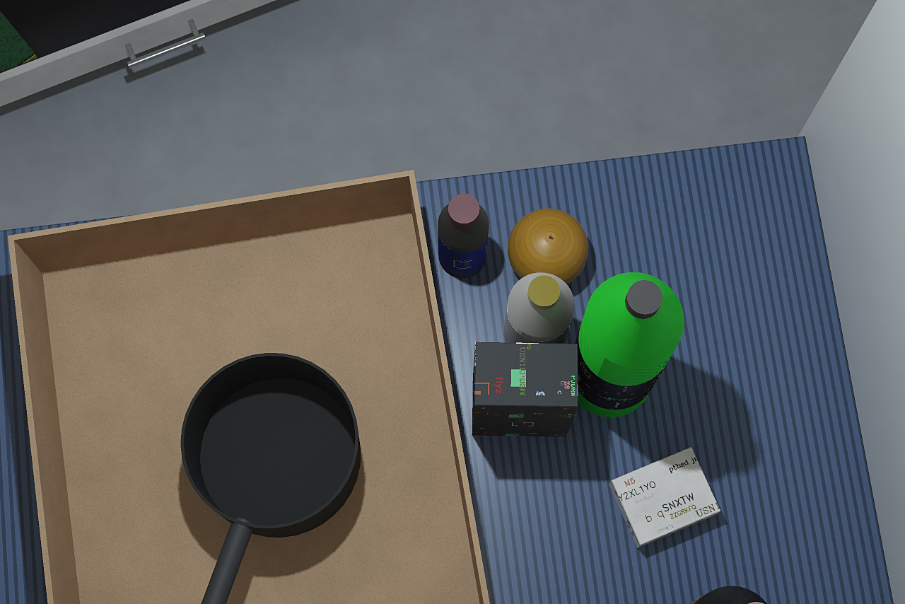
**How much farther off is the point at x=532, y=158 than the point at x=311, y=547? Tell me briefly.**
84 centimeters farther.

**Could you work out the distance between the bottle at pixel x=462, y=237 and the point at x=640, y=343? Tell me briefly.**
roughly 25 centimeters

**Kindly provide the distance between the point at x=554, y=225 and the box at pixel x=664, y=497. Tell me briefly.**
Just about 29 centimeters.

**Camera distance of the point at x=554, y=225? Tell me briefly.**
The point at x=554, y=225 sits about 166 centimeters away.

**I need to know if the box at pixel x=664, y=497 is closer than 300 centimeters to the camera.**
yes

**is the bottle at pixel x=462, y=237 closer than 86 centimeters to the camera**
no

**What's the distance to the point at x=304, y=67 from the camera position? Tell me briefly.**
253 centimeters.

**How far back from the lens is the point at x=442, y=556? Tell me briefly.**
Close to 165 centimeters.

